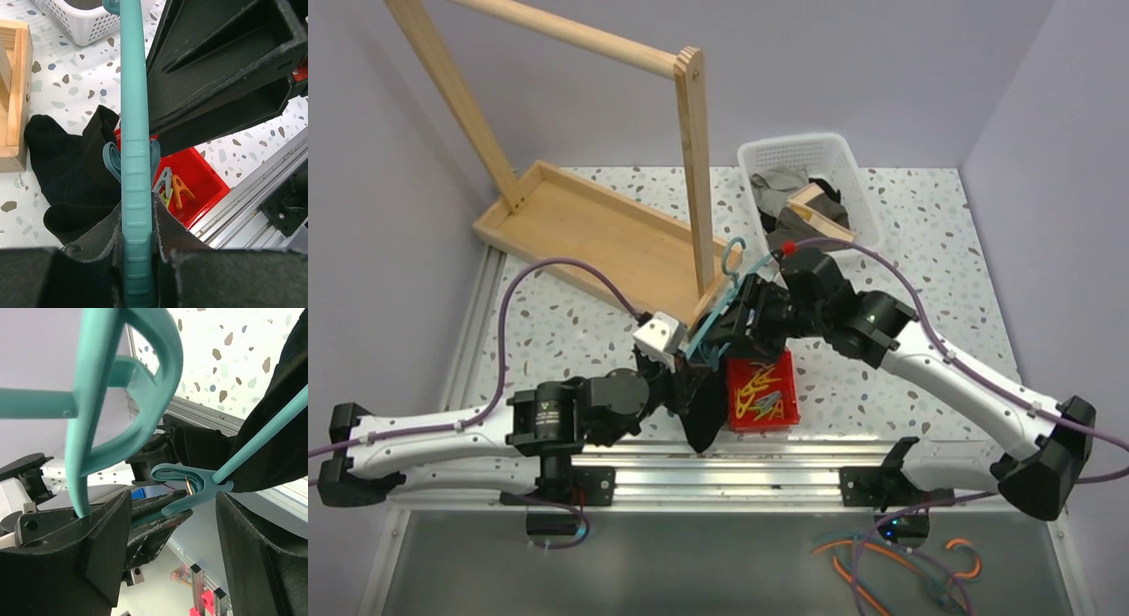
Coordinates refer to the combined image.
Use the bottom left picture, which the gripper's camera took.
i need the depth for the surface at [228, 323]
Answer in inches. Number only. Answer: 14
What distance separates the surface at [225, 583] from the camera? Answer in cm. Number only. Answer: 68
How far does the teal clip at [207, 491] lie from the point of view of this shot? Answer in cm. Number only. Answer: 16
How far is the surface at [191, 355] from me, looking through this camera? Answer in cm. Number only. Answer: 44
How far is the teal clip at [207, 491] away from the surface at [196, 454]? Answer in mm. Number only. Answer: 47
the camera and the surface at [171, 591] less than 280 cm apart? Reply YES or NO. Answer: YES
